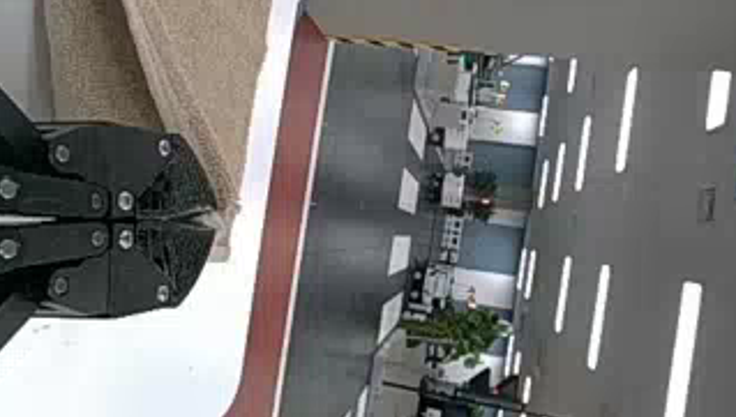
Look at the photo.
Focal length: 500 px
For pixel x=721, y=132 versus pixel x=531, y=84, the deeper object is pixel x=531, y=84.
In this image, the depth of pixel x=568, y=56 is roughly 2.68 m.
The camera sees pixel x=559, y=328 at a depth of 8.29 m.
